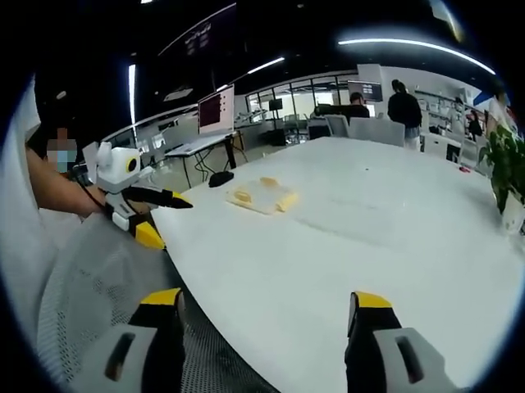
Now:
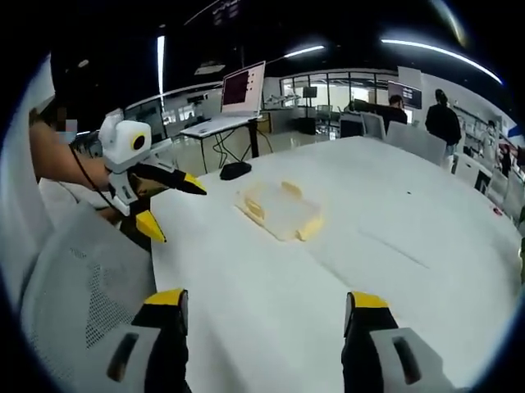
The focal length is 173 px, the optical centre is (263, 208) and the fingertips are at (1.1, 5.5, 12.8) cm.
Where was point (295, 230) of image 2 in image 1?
[276, 205]
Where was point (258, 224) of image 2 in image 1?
[247, 208]
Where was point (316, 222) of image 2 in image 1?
[291, 197]
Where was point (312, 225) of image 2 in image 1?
[288, 199]
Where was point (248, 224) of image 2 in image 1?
[239, 210]
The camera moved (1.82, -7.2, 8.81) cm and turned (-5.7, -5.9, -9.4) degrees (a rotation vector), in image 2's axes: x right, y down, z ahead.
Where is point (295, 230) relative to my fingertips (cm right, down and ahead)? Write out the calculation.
Same point in image 1: (276, 205)
Lens distortion: small
Corrected for the turn = (276, 205) rotated by (5.7, 5.9, 9.4) degrees = (296, 191)
Disparity in y = 191 - 230 = -39 px
Pixels from centre = 191 - 208 = -17 px
Depth = (focal length * move down - pixels from centre * move ahead) / disparity = (173 * (-7.2) - (-17) * 8.81) / (-39) = (-1245.6 - (-149.77)) / (-39) = -1095.83 / (-39) = 28.1 cm
Right of the camera = (x - centre x) * depth / focal length = (295 - 263) * 28.1 / 173 = 5.2 cm
Down from the camera = (y - centre y) * depth / focal length = (230 - 208) * 28.1 / 173 = 3.6 cm
Offset = (right, down, depth) - fingertips = (5.2, 3.6, 28.1) - (1.1, 5.5, 12.8) = (4.1, -1.9, 15.3) cm
Between the fingers? no
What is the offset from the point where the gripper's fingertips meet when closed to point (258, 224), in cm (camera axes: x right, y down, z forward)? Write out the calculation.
Same point in image 1: (247, 208)
Lens distortion: small
Corrected for the turn = (247, 208) rotated by (5.7, 5.9, 9.4) degrees = (266, 190)
Disparity in y = 190 - 224 = -34 px
Pixels from centre = 190 - 208 = -18 px
Depth = (focal length * move down - pixels from centre * move ahead) / disparity = (173 * (-7.2) - (-18) * 8.81) / (-34) = (-1245.6 - (-158.58)) / (-34) = -1087.02 / (-34) = 32.0 cm
Right of the camera = (x - centre x) * depth / focal length = (258 - 263) * 32.0 / 173 = -0.9 cm
Down from the camera = (y - centre y) * depth / focal length = (224 - 208) * 32.0 / 173 = 3.0 cm
Offset = (right, down, depth) - fingertips = (-0.9, 3.0, 32.0) - (1.1, 5.5, 12.8) = (-2.0, -2.5, 19.2) cm
Between the fingers? no
